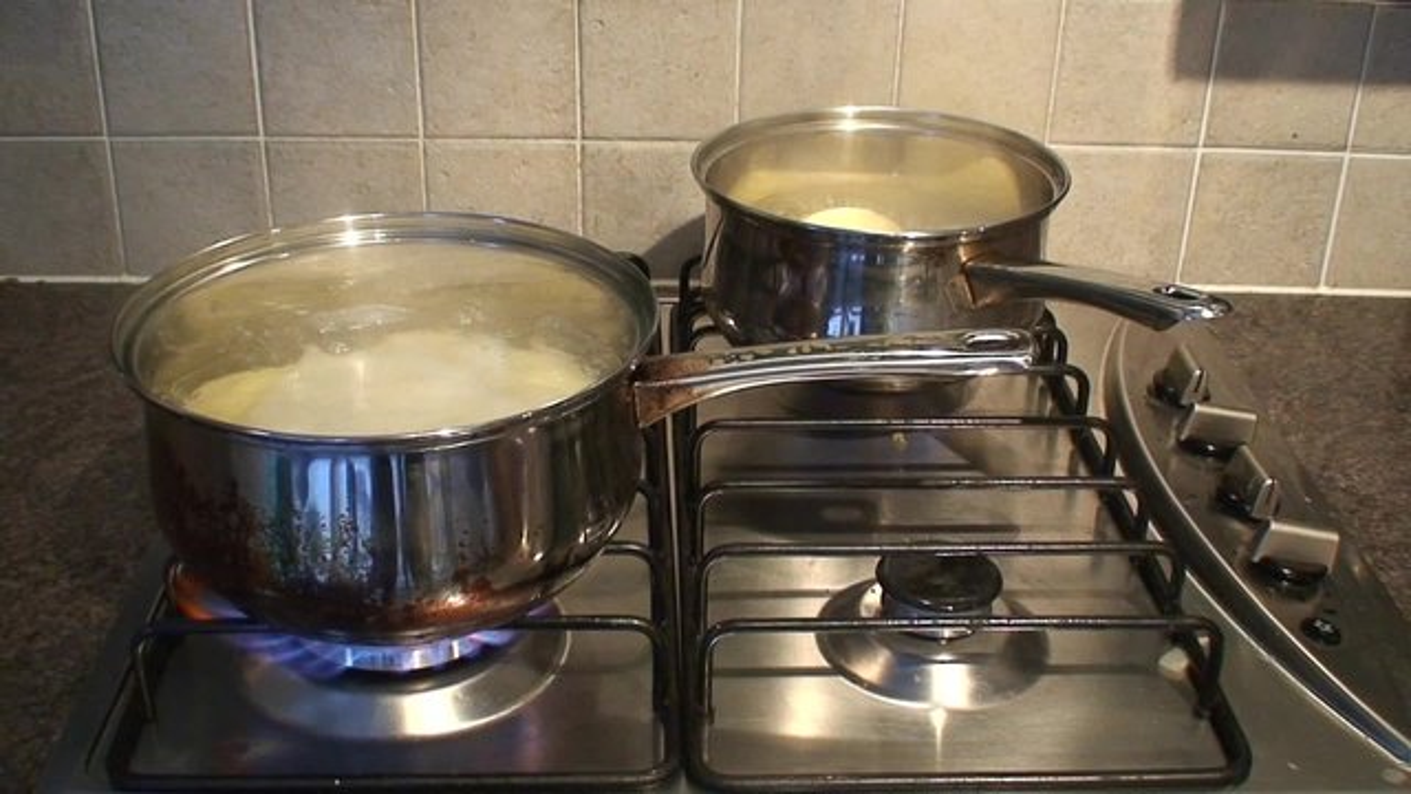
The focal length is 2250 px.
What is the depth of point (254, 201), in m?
1.259
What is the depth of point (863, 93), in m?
1.241
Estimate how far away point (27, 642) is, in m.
0.943
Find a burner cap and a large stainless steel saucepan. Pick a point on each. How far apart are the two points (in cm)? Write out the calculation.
Burner cap: at (940, 583), depth ~ 95.6 cm
Large stainless steel saucepan: at (397, 446), depth ~ 81.9 cm
Offset in the image plane ~ 22.0 cm
Depth offset = 95.6 - 81.9 = 13.7 cm
Total distance = sqrt(offset in the image plane**2 + depth offset**2) = sqrt(22.0**2 + 13.7**2) = 25.9 cm
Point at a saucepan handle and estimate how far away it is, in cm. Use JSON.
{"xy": [823, 365], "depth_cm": 90.1}
